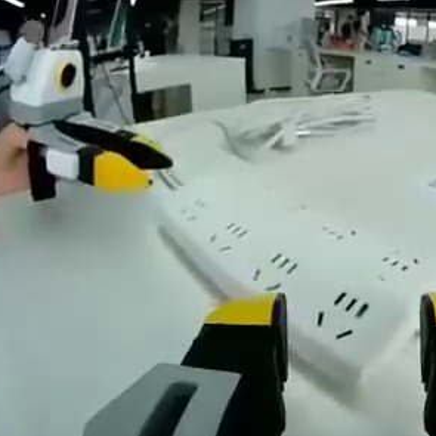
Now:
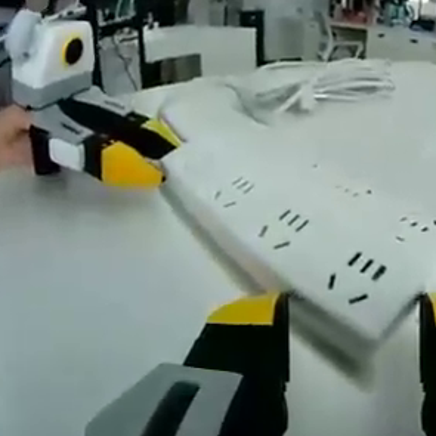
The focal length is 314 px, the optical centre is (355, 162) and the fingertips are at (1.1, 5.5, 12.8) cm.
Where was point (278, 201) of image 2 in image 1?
[269, 245]
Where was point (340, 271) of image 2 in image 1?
[327, 309]
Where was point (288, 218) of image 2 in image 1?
[279, 261]
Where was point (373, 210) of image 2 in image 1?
[357, 251]
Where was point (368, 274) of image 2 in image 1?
[353, 311]
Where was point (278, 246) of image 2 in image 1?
[270, 288]
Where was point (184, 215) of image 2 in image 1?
[181, 257]
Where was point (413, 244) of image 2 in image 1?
[393, 283]
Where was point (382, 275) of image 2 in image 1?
[365, 312]
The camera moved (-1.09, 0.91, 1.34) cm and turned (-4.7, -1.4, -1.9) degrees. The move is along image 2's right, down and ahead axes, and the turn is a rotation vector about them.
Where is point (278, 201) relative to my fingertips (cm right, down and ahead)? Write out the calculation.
In image 1: (269, 245)
Lens distortion: too large to triangulate
Depth ≈ 17.7 cm
Right of the camera = (x - centre x) * depth / focal length = (278 - 355) * 17.7 / 314 = -4.3 cm
Down from the camera = (y - centre y) * depth / focal length = (201 - 162) * 17.7 / 314 = 2.2 cm
From the fingertips = (right, down, depth) - fingertips = (-4.3, 2.2, 17.7) - (1.1, 5.5, 12.8) = (-5.4, -3.3, 4.9) cm
Between the fingers? no
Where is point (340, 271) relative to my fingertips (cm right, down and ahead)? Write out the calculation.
In image 1: (327, 309)
Lens distortion: too large to triangulate
Depth ≈ 13.5 cm
Right of the camera ≈ -0.6 cm
Down from the camera ≈ 4.9 cm
From the fingertips = (right, down, depth) - fingertips = (-0.6, 4.9, 13.5) - (1.1, 5.5, 12.8) = (-1.7, -0.6, 0.7) cm
Between the fingers? maybe
